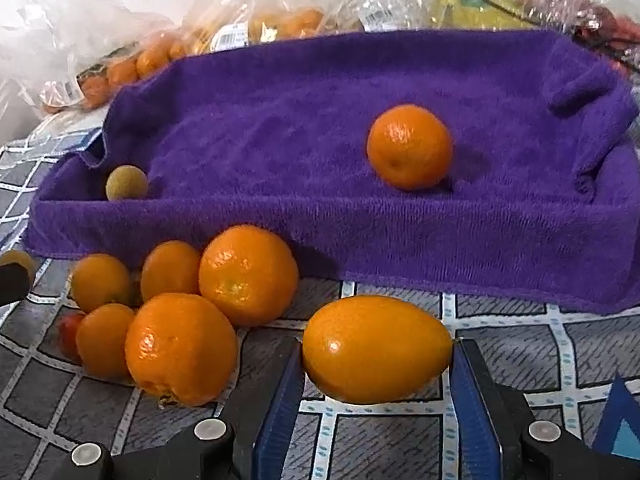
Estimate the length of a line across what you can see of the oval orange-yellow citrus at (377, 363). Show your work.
Actual span ≈ 3.0 cm
Endpoints: (377, 295), (377, 403)
Span in pixels = 403 - 295 = 108 px
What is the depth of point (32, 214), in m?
0.21
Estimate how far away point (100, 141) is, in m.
0.26
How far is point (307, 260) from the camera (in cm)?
17.9
